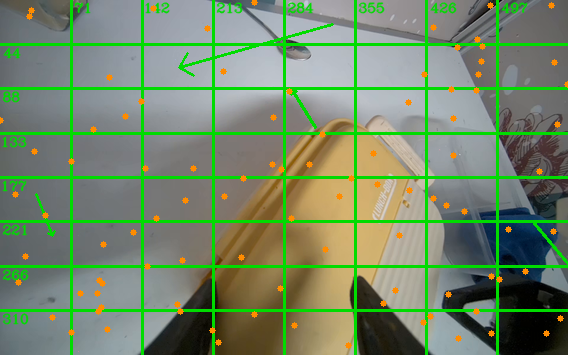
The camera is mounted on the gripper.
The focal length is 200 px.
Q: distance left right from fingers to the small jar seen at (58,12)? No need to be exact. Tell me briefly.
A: It's 181 mm left.
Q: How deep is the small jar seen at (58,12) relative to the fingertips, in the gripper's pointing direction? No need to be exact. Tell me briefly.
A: The small jar seen at (58,12): 136 mm.
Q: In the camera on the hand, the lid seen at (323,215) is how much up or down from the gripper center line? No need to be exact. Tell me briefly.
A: Target offset 12 mm up.
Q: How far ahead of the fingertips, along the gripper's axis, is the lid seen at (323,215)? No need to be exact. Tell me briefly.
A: Roughly 36 mm.
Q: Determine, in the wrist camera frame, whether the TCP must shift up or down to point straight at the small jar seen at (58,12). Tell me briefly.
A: That's a move up.
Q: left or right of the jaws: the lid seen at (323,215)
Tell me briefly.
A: Pretty sure it's right.
